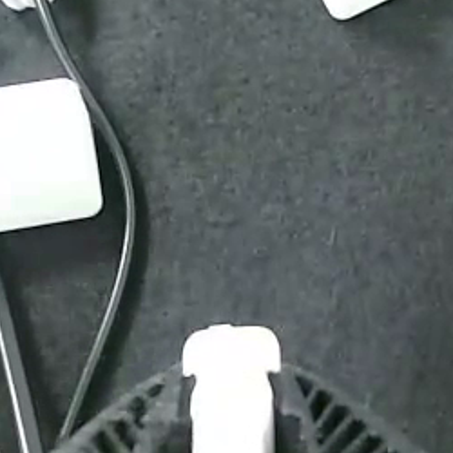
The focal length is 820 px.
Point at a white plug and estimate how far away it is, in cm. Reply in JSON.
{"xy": [231, 368], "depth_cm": 12.9}
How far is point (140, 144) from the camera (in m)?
0.210
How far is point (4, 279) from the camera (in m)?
0.205
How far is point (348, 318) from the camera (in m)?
0.190
